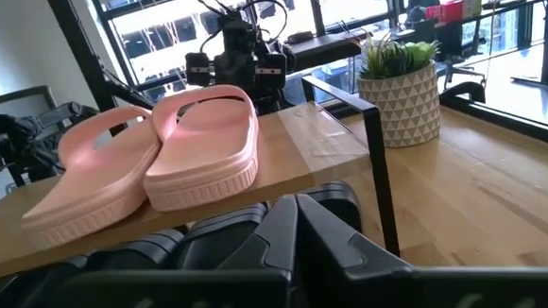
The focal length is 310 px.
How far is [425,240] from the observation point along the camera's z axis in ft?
1.08

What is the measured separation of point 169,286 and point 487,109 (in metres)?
0.68

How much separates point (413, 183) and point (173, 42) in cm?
347.6

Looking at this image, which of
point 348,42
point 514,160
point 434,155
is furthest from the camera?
point 348,42

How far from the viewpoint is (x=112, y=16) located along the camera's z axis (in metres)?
3.21

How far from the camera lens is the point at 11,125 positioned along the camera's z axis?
689 mm

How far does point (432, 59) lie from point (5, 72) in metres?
3.45

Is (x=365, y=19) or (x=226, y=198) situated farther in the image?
(x=365, y=19)

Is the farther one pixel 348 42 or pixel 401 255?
pixel 348 42

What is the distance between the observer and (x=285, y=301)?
3.6cm

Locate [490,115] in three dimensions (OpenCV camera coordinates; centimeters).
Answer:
(38.3, -6.8, 54.4)

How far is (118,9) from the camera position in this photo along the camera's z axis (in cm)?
319.3

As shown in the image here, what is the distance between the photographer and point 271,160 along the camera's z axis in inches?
10.16

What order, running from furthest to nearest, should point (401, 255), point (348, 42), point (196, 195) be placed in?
1. point (348, 42)
2. point (401, 255)
3. point (196, 195)

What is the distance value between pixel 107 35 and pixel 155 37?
496 mm

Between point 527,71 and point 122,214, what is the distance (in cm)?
417.7

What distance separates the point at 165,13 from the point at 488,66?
3.67 metres

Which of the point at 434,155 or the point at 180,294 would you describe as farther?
the point at 434,155

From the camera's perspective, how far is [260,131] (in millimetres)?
337

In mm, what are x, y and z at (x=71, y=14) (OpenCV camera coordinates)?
(-420, -288, 620)

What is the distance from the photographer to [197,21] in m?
3.33

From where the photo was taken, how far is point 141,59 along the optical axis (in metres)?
3.41

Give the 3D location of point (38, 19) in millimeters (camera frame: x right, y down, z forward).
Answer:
(-2214, -1262, 2800)
